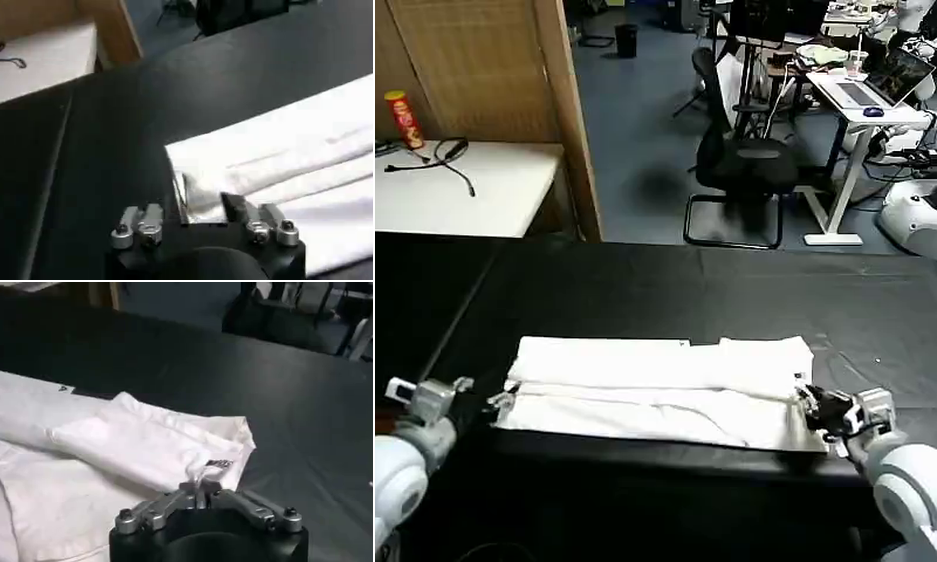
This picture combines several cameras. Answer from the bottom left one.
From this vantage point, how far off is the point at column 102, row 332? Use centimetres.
52.8cm

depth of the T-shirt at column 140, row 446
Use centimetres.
25.6cm

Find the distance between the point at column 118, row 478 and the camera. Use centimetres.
25.3cm

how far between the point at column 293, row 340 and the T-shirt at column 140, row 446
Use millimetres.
1479mm

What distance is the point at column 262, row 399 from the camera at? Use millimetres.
395mm

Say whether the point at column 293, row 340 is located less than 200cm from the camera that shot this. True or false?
true

